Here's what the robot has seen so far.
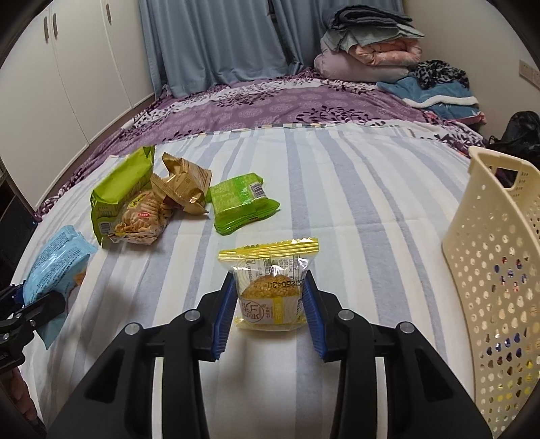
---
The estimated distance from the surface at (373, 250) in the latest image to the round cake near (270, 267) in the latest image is 12 cm.
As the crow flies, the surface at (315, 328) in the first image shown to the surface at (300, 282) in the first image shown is 3 cm.
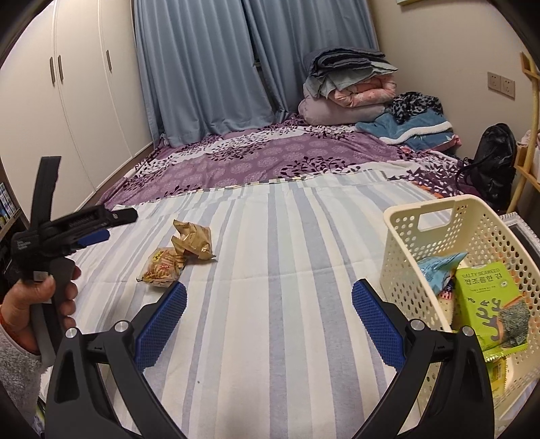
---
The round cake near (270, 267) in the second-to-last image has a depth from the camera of 11 cm.
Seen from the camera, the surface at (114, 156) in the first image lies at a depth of 65 cm.
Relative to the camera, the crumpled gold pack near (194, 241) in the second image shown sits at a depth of 33 cm.
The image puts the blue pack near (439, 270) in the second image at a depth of 18 cm.
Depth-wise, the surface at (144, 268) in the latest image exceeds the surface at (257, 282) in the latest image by 6 cm.
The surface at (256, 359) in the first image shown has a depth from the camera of 13 cm.
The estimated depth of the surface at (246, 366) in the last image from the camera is 19 cm.
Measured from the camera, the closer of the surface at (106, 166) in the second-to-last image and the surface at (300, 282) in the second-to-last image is the surface at (300, 282) in the second-to-last image.
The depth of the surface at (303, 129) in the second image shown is 118 cm.
